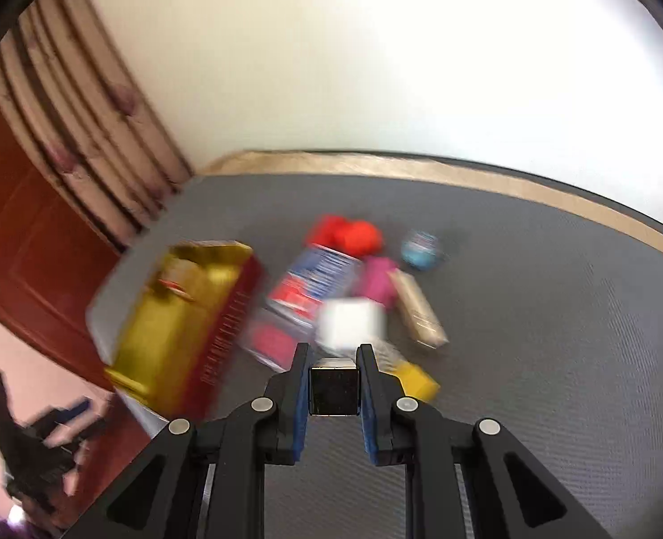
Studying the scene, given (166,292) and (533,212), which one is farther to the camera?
(166,292)

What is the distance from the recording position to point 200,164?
848 mm

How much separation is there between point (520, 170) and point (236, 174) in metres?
0.60

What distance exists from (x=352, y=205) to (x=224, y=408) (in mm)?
324

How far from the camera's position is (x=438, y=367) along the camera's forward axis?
0.23 meters

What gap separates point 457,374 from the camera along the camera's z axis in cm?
22.2

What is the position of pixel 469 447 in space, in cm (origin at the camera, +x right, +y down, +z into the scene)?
(3.9, 5.0, 5.8)

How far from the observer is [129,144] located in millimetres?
690

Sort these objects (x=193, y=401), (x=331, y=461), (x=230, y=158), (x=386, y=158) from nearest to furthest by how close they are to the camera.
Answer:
(x=331, y=461)
(x=193, y=401)
(x=386, y=158)
(x=230, y=158)

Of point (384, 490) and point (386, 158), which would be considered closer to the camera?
point (384, 490)

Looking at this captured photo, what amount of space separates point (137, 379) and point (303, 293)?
11.78 inches

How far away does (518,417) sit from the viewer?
6.96 inches

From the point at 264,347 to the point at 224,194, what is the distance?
0.41 meters

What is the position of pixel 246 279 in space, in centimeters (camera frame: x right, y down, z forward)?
(-10.8, 1.2, 33.7)

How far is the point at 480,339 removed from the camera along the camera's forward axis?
0.769ft

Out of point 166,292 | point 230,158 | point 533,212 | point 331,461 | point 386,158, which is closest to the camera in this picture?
point 331,461

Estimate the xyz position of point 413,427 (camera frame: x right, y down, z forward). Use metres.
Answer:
(0.023, 0.044, 0.066)

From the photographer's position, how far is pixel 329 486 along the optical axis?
7.40 inches

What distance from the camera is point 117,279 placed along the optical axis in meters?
0.52

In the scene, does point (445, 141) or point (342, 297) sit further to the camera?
point (445, 141)

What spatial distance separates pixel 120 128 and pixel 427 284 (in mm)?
1026

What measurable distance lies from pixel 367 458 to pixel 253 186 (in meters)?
0.52

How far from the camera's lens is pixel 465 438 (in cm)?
6.2
